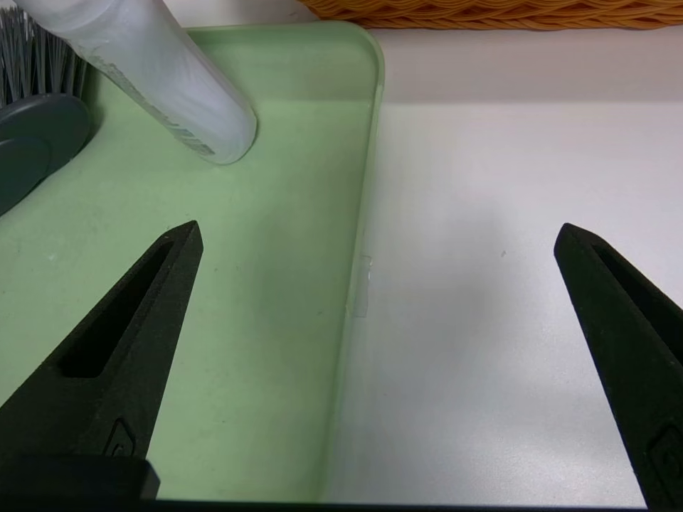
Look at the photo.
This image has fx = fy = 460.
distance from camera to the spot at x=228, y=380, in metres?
0.233 metres
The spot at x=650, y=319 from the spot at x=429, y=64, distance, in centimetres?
20.3 centimetres
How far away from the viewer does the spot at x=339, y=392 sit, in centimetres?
21.8 centimetres
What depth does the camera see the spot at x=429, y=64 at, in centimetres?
25.1 centimetres
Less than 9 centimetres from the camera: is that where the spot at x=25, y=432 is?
Yes
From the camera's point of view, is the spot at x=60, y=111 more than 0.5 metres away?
No
